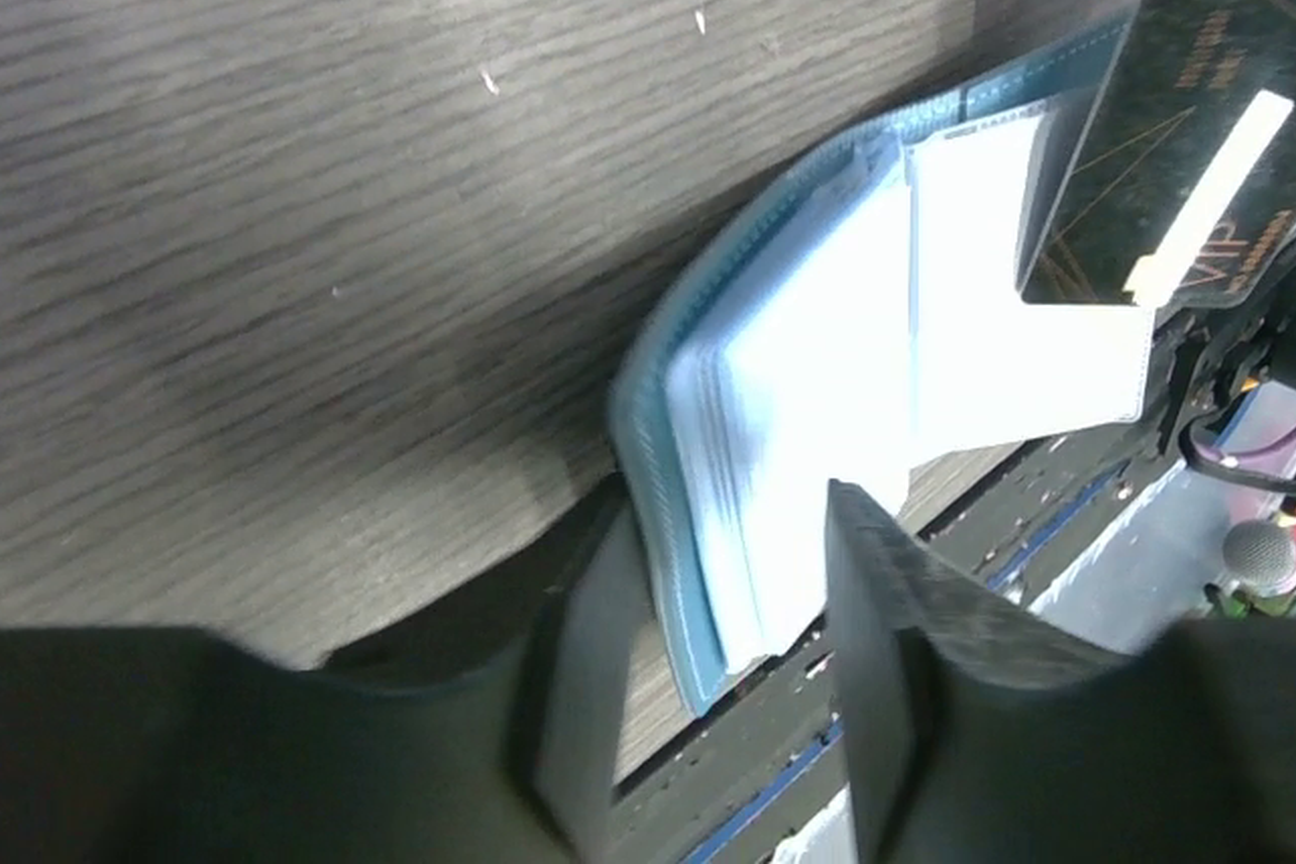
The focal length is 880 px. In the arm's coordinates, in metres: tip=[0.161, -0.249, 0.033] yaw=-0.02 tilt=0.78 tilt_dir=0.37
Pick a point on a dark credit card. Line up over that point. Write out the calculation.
Dark credit card: at (1276, 21)
Going straight down, the gripper lands at: (726, 489)
Error right in the image ≈ 0.098 m
Error up in the image ≈ 0.068 m
Image right, in the arm's axes = (cos(yaw), sin(yaw)) = (cos(-0.02), sin(-0.02)) = (1.000, -0.020)
Image up, in the arm's axes = (-sin(yaw), cos(yaw)) = (0.020, 1.000)
Move = error right * image right + error up * image up = 0.098 * (1.000, -0.020) + 0.068 * (0.020, 1.000) = (0.099, 0.066) m
Goal = tip + move = (0.161, -0.249) + (0.099, 0.066) = (0.260, -0.183) m
Distance to move = sqrt(0.099^2 + 0.066^2) = 0.119 m
Lined up already (within 0.02 m)? 0.119 >= 0.02, so no
